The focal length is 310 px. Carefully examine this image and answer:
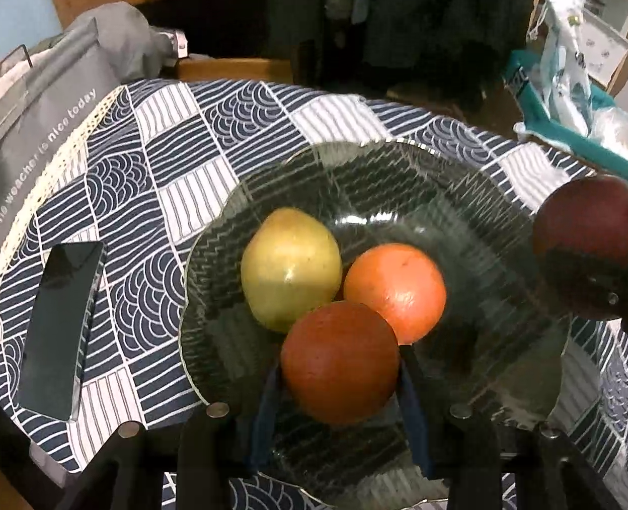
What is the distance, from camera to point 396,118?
0.921ft

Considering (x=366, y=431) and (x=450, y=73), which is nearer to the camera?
(x=366, y=431)

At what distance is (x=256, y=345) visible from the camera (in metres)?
0.201

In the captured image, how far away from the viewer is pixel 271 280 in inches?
6.59

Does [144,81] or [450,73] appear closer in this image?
[144,81]

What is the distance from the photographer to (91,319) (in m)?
0.205

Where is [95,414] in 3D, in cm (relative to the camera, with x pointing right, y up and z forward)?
(-16.7, -11.4, 16.5)

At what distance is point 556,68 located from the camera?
33.9 centimetres

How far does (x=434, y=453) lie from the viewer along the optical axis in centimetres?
5.8

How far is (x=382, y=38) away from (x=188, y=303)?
473mm

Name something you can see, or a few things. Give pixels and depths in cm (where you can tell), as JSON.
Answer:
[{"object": "glass plate", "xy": [465, 215]}, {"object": "orange fruit", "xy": [339, 360], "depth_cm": 9.5}]

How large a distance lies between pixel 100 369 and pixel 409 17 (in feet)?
1.895

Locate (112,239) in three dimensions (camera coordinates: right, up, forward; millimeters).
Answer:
(-186, 17, 242)

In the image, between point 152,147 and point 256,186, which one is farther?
point 152,147

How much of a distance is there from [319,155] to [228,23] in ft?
2.286

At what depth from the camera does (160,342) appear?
199 millimetres

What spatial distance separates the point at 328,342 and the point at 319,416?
27 mm

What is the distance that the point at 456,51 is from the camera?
1.481 ft
